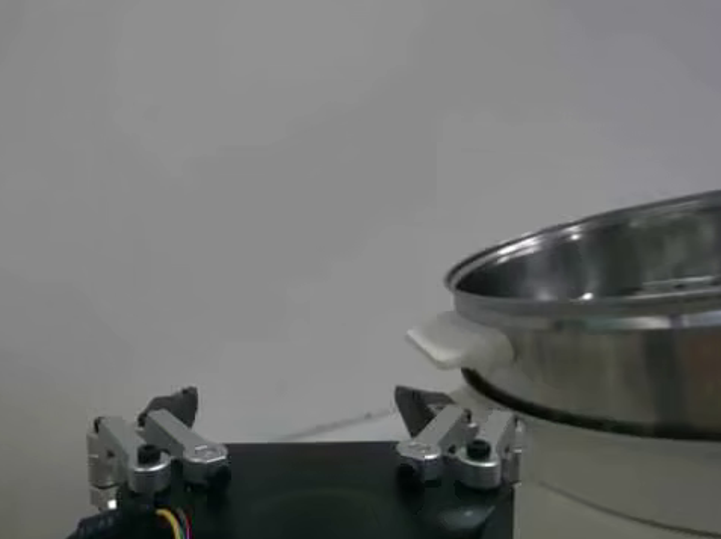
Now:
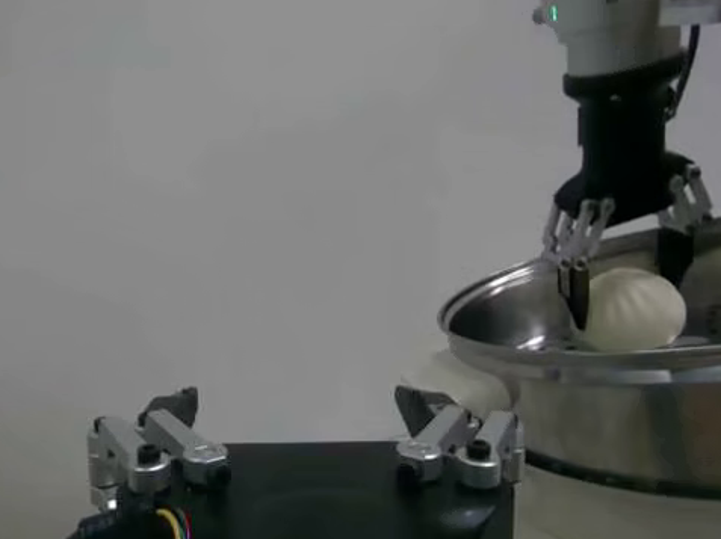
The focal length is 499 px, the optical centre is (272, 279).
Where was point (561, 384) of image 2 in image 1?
[564, 334]
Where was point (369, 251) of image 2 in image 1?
[377, 226]
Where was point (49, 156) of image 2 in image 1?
[62, 124]
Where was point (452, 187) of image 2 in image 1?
[462, 164]
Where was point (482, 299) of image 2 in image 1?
[489, 268]
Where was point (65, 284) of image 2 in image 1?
[76, 252]
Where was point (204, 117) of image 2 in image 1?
[217, 88]
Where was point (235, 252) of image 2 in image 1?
[244, 224]
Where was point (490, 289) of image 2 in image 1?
[497, 258]
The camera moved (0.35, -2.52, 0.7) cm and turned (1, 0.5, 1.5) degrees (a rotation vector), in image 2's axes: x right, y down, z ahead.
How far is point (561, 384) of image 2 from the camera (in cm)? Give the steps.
In image 1: (564, 334)
Lens distortion: small
Without the rotation = (564, 334) rotated by (-1, -0.5, -1.5) degrees = (560, 335)
Parallax in y = 335 - 384 = -49 px
Pixels from centre = 335 - 279 = 56 px
Depth = (focal length × move down - pixels from centre × move ahead) / parallax = (499 × (-2.52) - 56 × 0.7) / (-49) = (-1257.48 - 39.2) / (-49) = -1296.68 / (-49) = 26.5 cm
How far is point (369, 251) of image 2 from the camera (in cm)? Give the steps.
In image 1: (377, 226)
Lens distortion: small
Without the rotation = (377, 226) rotated by (-1, -0.5, -1.5) degrees = (371, 232)
Parallax in y = 232 - 251 = -19 px
Pixels from centre = 232 - 279 = -47 px
Depth = (focal length × move down - pixels from centre × move ahead) / parallax = (499 × (-2.52) - (-47) × 0.7) / (-19) = (-1257.48 - (-32.9)) / (-19) = -1224.58 / (-19) = 64.5 cm
